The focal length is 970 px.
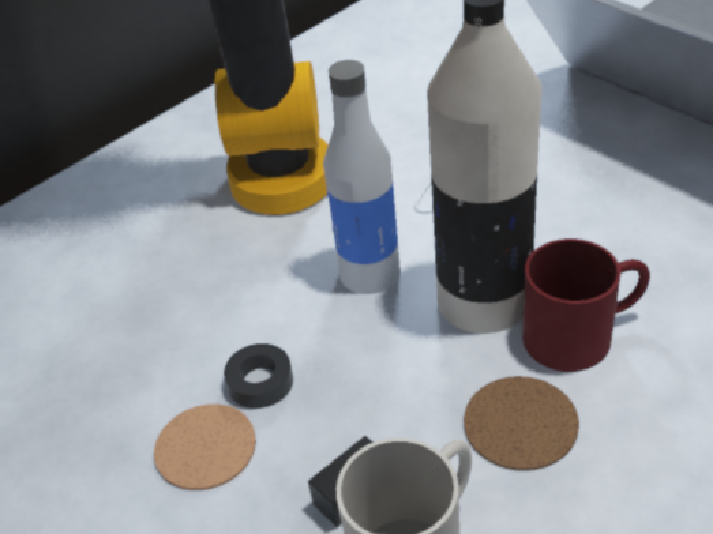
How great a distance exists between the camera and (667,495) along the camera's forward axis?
0.74 meters

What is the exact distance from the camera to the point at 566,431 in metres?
0.79

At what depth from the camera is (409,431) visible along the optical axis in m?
0.81

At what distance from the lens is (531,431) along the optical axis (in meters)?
0.79

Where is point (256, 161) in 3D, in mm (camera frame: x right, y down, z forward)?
(-104, -110, 1008)

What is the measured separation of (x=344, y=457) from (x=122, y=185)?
0.48 metres

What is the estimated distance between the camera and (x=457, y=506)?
63.8cm

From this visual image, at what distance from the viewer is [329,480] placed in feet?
2.42

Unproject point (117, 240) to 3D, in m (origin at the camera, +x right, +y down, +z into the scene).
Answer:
(-0.252, -0.028, 1.020)

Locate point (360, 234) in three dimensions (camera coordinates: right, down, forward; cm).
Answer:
(0.4, -2.9, 87.4)

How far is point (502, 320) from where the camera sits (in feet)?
2.85

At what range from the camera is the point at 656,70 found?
1.01 metres

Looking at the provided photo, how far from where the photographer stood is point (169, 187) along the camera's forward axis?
107.7cm

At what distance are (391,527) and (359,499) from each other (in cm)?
5.9

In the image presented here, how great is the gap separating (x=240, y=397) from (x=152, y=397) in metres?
0.09
